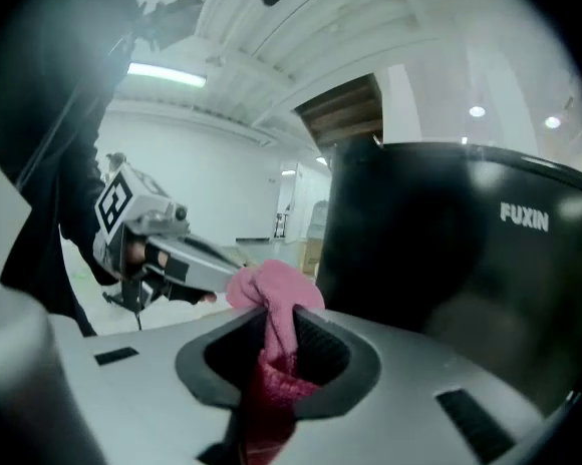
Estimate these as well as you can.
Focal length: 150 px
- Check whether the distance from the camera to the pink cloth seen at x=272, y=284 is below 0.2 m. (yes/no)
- Yes.
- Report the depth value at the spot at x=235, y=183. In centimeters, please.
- 304.8 cm.
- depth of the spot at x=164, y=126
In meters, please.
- 1.870 m.
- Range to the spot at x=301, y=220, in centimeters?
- 421.7 cm.
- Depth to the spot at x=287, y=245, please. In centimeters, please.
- 376.3 cm.
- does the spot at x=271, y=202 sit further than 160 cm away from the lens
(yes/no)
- Yes.
